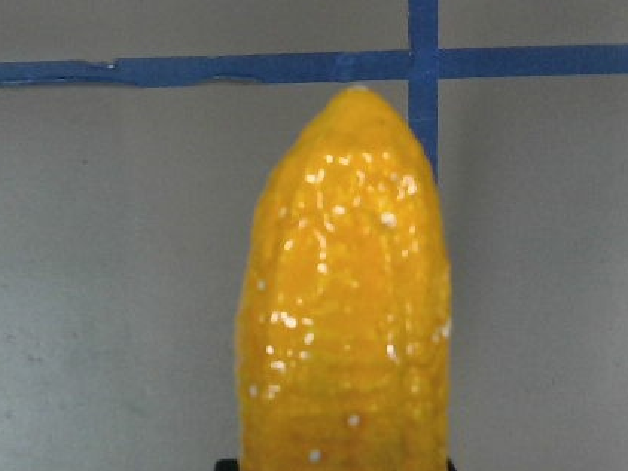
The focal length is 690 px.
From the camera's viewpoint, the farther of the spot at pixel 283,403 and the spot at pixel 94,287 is the spot at pixel 94,287.
